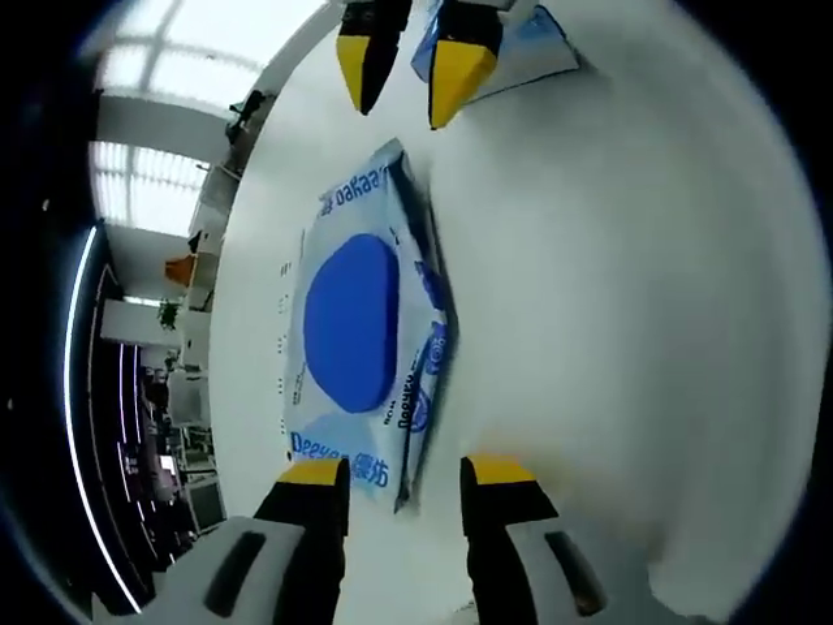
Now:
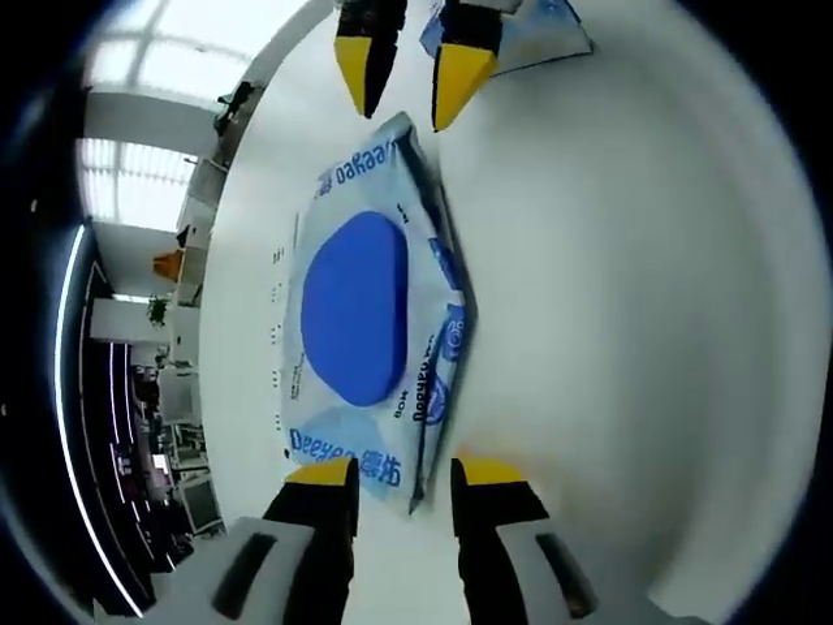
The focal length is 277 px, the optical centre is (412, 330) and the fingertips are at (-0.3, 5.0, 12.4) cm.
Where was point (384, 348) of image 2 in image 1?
[376, 361]
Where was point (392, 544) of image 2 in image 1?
[381, 543]
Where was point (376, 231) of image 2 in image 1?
[371, 252]
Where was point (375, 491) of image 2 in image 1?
[365, 491]
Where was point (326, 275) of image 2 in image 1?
[326, 292]
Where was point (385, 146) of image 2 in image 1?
[379, 171]
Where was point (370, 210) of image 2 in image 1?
[365, 232]
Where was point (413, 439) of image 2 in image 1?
[399, 444]
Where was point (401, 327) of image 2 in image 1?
[391, 342]
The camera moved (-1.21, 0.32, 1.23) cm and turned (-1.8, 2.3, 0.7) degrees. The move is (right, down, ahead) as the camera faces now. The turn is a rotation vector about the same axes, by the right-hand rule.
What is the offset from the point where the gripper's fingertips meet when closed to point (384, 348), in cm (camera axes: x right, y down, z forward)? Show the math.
Same point in image 1: (376, 361)
Lens distortion: small
With the camera's turn undone = (376, 361) rotated by (1.8, -2.3, -0.7) degrees = (365, 353)
Disparity in x = 365 − 384 = -19 px
Pixels from centre = 365 − 412 = -47 px
Depth = (focal length × move right − pixels from centre × move ahead) / disparity = (277 × (-1.21) − (-47) × 1.23) / (-19) = (-335.17 − (-57.81)) / (-19) = -277.36 / (-19) = 14.6 cm
Right of the camera = (x − centre x) × depth / focal length = (384 − 412) × 14.6 / 277 = -1.5 cm
Down from the camera = (y − centre y) × depth / focal length = (348 − 330) × 14.6 / 277 = 0.9 cm
Offset = (right, down, depth) − fingertips = (-1.5, 0.9, 14.6) − (-0.3, 5.0, 12.4) = (-1.2, -4.1, 2.2) cm
Would the fingertips close on that exact spot? no
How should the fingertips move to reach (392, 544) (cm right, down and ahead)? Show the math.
Same point in image 1: (381, 543)
Lens distortion: too large to triangulate
Estimated depth ≈ 14.5 cm
Right of the camera ≈ -1.4 cm
Down from the camera ≈ 14.4 cm
Offset = (right, down, depth) − fingertips = (-1.4, 14.4, 14.5) − (-0.3, 5.0, 12.4) = (-1.1, 9.4, 2.1) cm
Would the fingertips close on that exact spot? no
